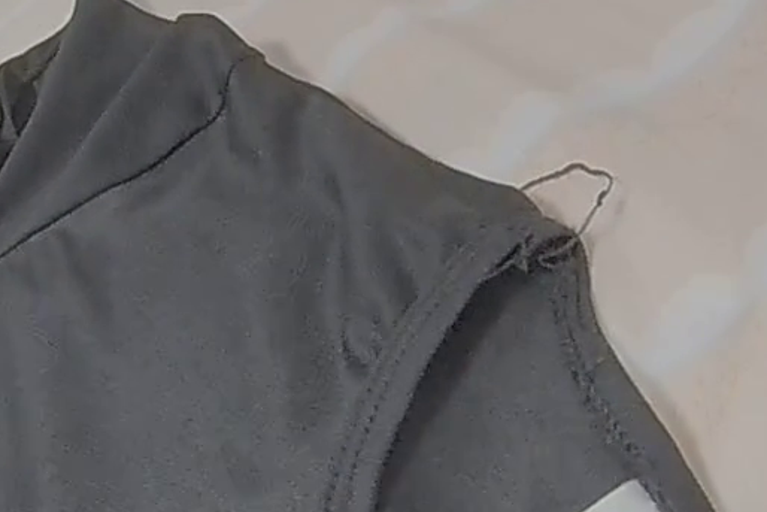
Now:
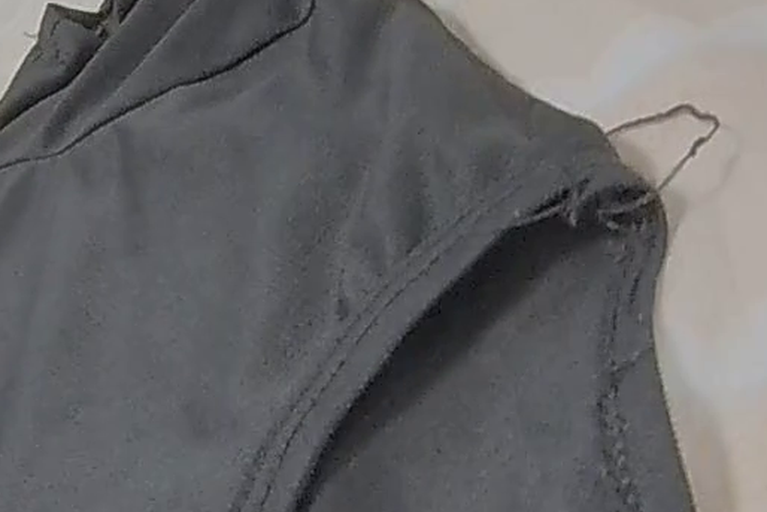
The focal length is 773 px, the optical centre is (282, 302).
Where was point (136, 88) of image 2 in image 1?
[64, 194]
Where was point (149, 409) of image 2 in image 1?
[195, 480]
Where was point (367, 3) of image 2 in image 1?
[282, 98]
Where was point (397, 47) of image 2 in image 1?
[326, 136]
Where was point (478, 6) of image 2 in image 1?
[374, 91]
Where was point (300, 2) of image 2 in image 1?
[210, 99]
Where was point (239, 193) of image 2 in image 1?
[210, 280]
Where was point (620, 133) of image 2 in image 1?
[530, 191]
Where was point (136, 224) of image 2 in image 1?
[109, 321]
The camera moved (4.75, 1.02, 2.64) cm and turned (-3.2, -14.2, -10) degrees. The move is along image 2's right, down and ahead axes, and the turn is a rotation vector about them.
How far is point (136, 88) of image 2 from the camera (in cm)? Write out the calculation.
Match in image 1: (64, 194)
Lens distortion: small
Without the rotation = (64, 194) rotated by (3.2, 14.2, 10) degrees = (284, 135)
Shift in x = 284 - 136 = 148 px
Pixels from centre = 284 - 282 = 2 px
Depth = (focal length · move right - pixels from centre · move ahead) / shift = (773 · 4.75 - 2 · 2.64) / 148 = (3671.75 - 5.28) / 148 = 3666.47 / 148 = 24.8 cm
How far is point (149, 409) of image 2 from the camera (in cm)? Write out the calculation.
Match in image 1: (195, 480)
Lens distortion: small
Without the rotation = (195, 480) rotated by (3.2, 14.2, 10) degrees = (361, 434)
Shift in x = 361 - 149 = 212 px
Pixels from centre = 361 - 282 = 79 px
Depth = (focal length · move right - pixels from centre · move ahead) / shift = (773 · 4.75 - 79 · 2.64) / 212 = (3671.75 - 208.56) / 212 = 3463.19 / 212 = 16.3 cm
